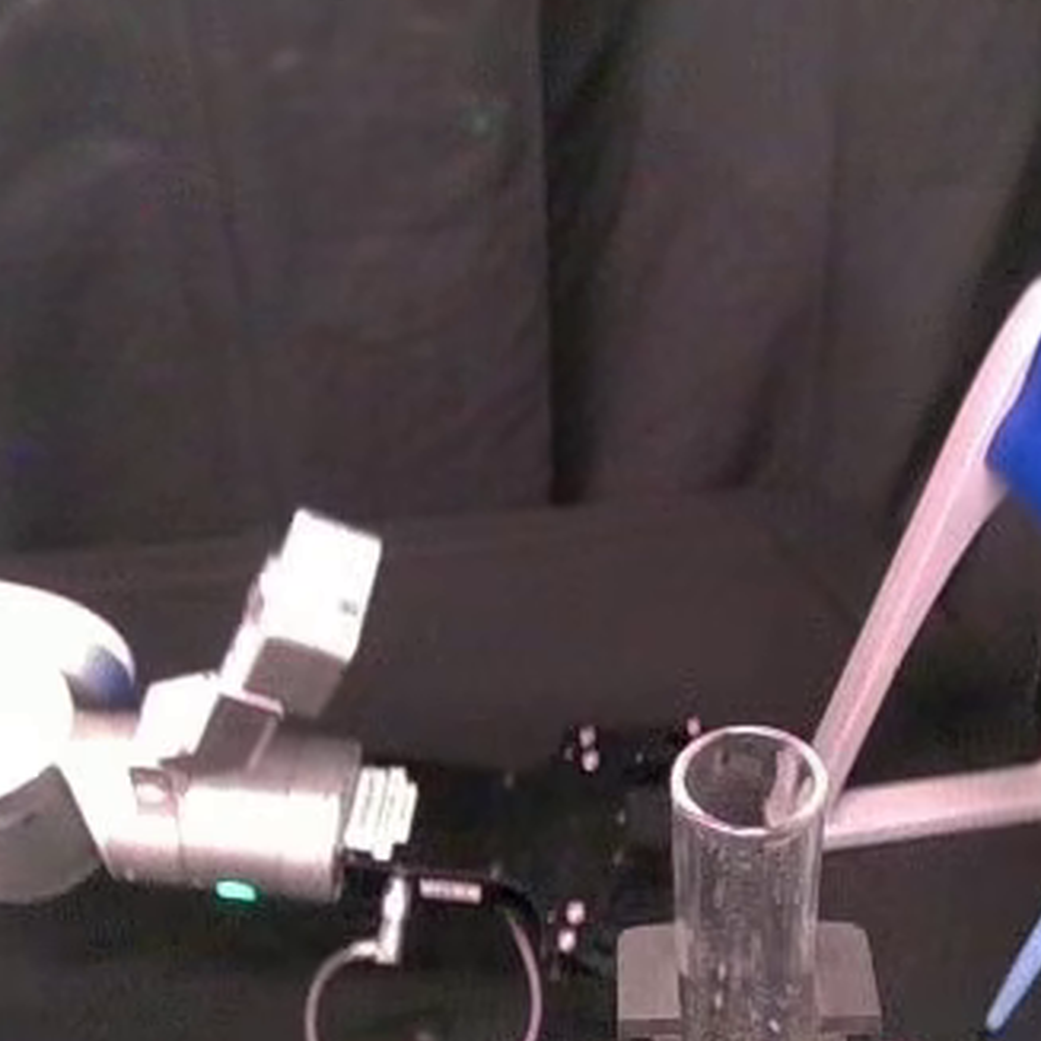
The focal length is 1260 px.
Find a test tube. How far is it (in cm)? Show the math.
Position in the image: (746, 781)
Edge pixels: (679, 972), (813, 972)
Apparent size = 813 - 679 = 134 px
True size ~ 1.5 cm
Distance from the camera = focal length * true size / apparent size = 1260 * 1.5 / 134 = 14.1 cm
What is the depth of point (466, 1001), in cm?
51.7
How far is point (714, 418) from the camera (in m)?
0.882
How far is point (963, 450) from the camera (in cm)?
51.1
